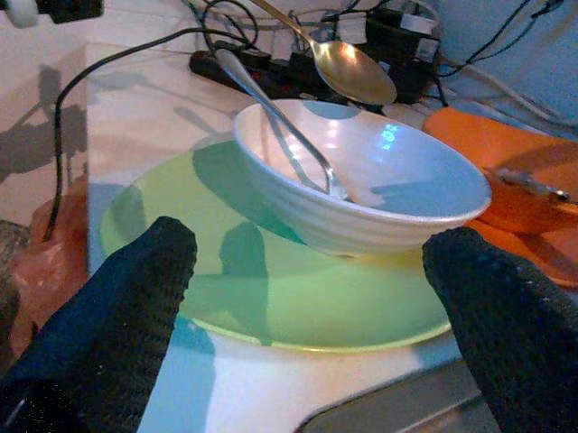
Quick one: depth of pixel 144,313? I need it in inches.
Looks like 2.8 inches.

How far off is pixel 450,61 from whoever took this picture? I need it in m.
Maybe 0.579 meters.

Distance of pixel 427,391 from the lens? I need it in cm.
It's roughly 16.9 centimeters from the lens.

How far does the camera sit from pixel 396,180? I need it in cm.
That's 25.9 centimeters.

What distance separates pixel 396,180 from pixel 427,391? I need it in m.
About 0.141 meters, straight-line.

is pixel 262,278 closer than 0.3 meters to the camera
Yes.

